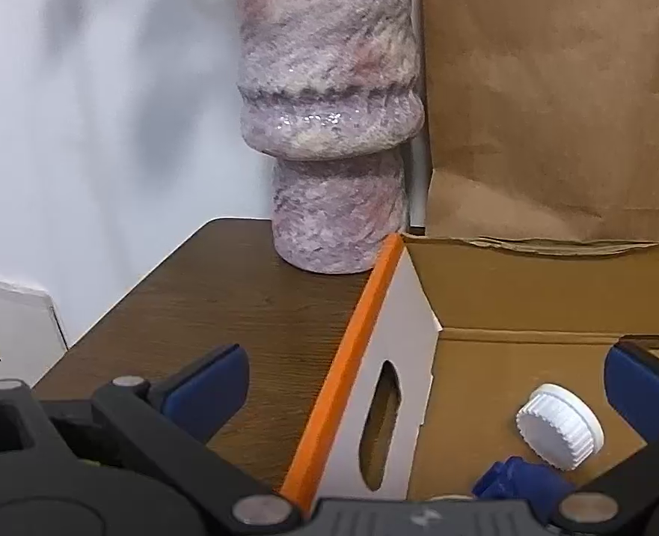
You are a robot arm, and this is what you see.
> Please report the distance between the lens and the point at (319, 488).
The depth is 16.8 cm.
> I'd like to know which is nearer the camera: the point at (105, 217) or the point at (257, 445).
The point at (257, 445) is closer.
> Depth reading at the point at (532, 386)?
It's about 28.2 cm away.
> Checking: how far is the point at (91, 494) from my camera right now?
Its depth is about 6.4 cm.
> Distance of the point at (239, 221) from the lens?
The point at (239, 221) sits about 52.3 cm away.
> The point at (441, 317) — depth?
32.4 cm.
